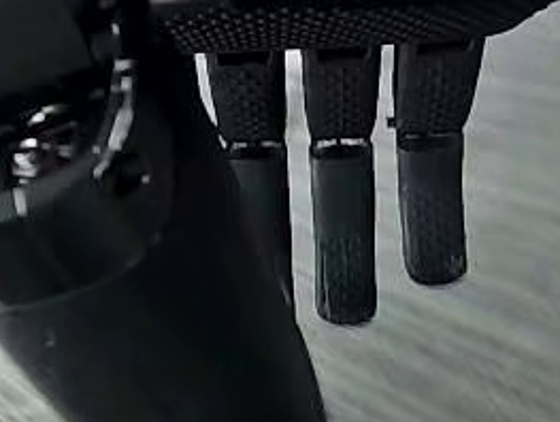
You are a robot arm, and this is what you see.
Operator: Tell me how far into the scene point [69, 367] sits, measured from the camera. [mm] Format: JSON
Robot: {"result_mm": 68}
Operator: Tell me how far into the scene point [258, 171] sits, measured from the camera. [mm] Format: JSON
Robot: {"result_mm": 141}
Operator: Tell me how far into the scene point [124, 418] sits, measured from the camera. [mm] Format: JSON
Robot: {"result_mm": 73}
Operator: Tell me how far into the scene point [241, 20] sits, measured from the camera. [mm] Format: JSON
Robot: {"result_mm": 71}
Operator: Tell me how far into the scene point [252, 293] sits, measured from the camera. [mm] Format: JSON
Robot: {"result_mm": 77}
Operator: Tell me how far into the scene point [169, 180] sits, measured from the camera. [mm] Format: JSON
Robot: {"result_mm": 64}
